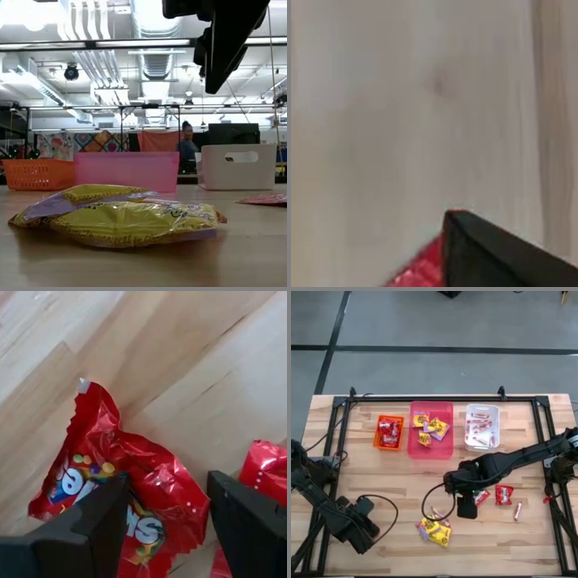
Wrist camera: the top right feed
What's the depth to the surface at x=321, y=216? 9.0 inches
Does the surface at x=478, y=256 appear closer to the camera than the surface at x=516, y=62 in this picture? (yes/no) yes
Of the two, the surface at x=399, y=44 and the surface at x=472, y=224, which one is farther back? the surface at x=399, y=44
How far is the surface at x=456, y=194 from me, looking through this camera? 9.1 inches
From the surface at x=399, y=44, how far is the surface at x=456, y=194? 2.4 inches
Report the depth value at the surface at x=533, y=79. 9.1 inches
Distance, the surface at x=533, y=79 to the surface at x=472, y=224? 5.2 inches
